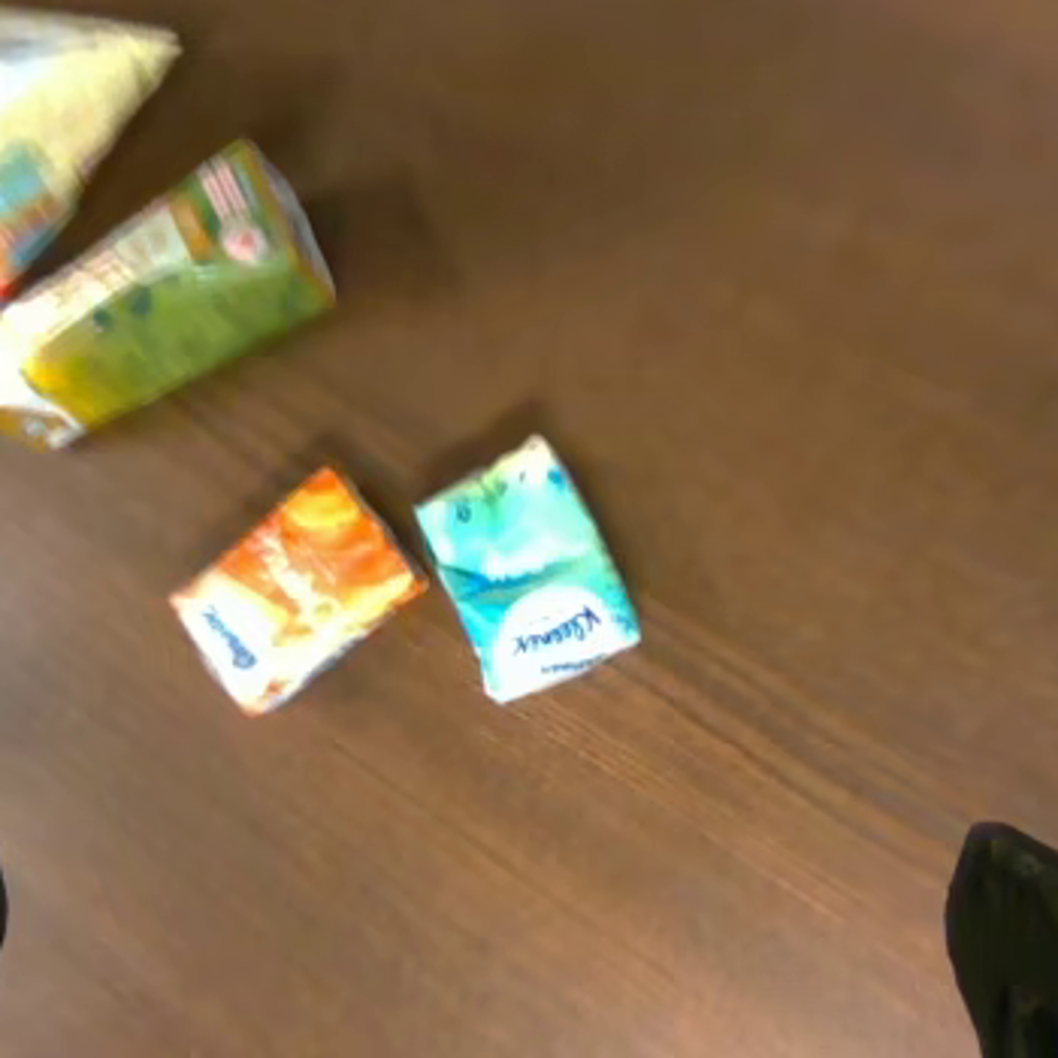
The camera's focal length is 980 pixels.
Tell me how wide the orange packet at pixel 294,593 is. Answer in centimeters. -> I'd put it at 5.1 cm.
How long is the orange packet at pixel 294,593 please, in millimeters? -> Looks like 75 mm.
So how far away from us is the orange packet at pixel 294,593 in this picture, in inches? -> Around 13.0 in.
